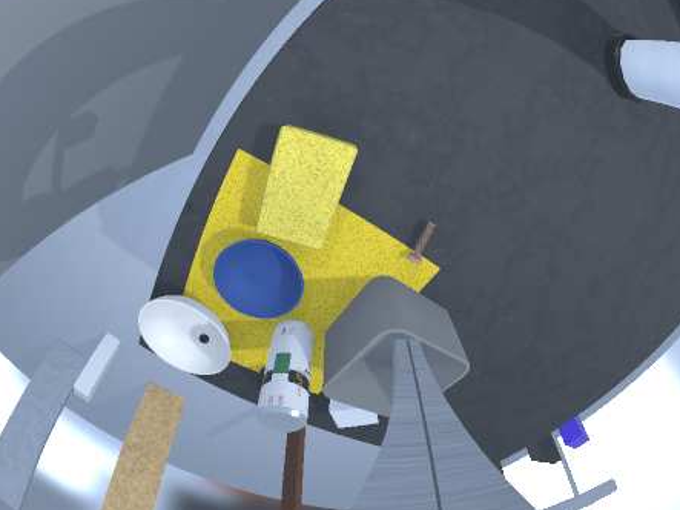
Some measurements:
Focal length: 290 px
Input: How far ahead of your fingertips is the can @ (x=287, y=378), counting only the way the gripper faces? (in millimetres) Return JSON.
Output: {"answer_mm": 89}
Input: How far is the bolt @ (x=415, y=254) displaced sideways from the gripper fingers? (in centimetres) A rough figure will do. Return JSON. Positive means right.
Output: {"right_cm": 4}
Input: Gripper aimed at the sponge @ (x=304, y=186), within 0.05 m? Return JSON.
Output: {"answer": false}
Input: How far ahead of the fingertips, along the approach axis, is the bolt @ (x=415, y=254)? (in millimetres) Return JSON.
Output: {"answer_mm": 179}
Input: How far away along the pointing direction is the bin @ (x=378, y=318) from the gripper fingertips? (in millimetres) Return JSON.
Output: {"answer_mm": 119}
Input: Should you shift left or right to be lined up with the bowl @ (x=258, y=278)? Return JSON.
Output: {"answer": "left"}
